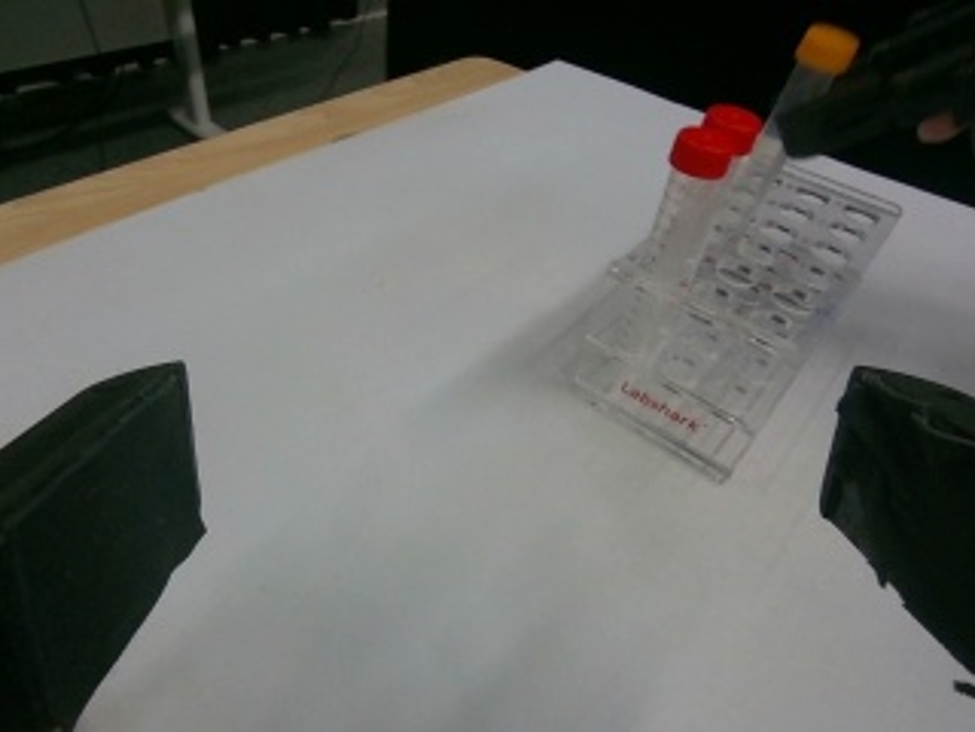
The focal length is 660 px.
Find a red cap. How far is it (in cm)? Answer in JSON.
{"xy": [702, 154], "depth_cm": 22.7}
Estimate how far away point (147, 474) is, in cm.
7.8
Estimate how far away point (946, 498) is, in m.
0.070
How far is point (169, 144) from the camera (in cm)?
171.7
